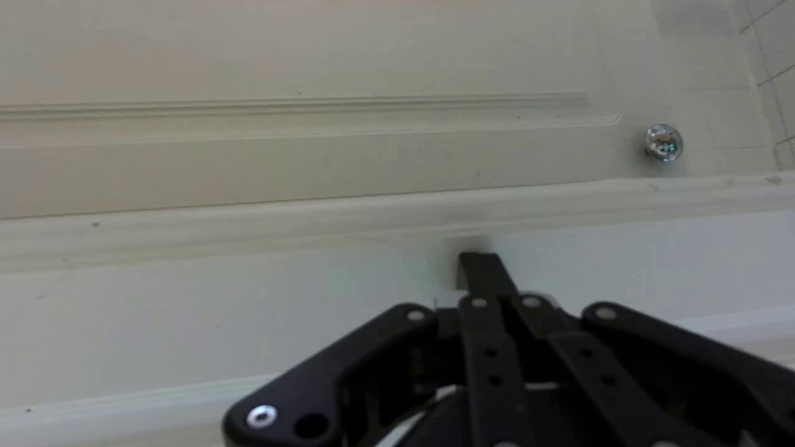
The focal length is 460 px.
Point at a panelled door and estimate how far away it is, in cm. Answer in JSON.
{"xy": [310, 164], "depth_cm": 31.3}
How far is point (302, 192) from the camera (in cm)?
30.7
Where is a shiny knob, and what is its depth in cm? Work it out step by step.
Pixel: (663, 142)
Edges: (663, 123), (663, 161)
Size in pixels = 161 − 123 = 38 px
Real size ≈ 3.1 cm
Depth = focal length × real size ÷ size in pixels = 460 × 3.1 ÷ 38 = 37.5 cm
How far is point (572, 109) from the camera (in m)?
0.36
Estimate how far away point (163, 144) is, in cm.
29.7
